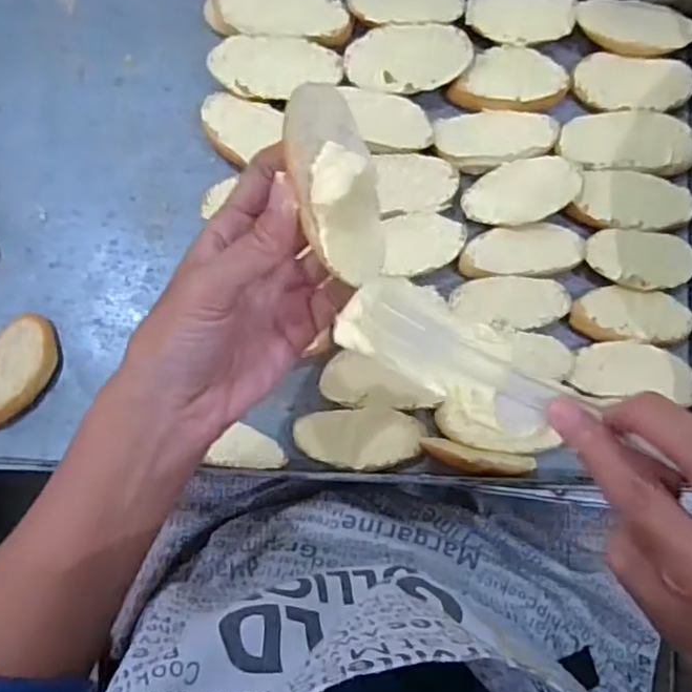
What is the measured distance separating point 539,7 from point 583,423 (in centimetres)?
37.2

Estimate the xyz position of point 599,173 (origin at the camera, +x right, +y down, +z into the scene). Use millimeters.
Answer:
(181, -119, 491)

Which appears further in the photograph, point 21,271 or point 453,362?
point 21,271

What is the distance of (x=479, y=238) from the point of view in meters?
0.478

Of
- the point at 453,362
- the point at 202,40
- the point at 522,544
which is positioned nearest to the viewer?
the point at 453,362

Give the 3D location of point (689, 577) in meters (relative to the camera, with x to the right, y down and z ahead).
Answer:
(0.127, 0.086, 0.232)

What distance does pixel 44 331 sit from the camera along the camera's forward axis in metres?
0.454

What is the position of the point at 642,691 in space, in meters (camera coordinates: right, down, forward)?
(0.206, 0.240, 0.426)

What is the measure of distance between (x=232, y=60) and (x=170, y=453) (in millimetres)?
297

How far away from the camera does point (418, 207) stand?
480mm

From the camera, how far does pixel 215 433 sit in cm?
30.6

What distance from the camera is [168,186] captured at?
49.2 centimetres

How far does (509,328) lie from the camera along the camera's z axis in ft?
1.514

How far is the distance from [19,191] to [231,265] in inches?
10.96

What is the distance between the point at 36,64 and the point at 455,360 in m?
0.398

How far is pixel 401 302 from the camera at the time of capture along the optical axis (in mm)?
288

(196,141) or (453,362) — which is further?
(196,141)

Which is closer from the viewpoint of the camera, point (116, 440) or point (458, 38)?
point (116, 440)

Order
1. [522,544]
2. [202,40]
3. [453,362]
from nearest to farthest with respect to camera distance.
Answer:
[453,362] → [522,544] → [202,40]

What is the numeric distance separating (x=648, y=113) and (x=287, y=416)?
0.336m

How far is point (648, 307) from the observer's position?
1.548 ft

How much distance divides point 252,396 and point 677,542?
7.47 inches

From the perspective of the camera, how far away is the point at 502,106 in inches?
19.68
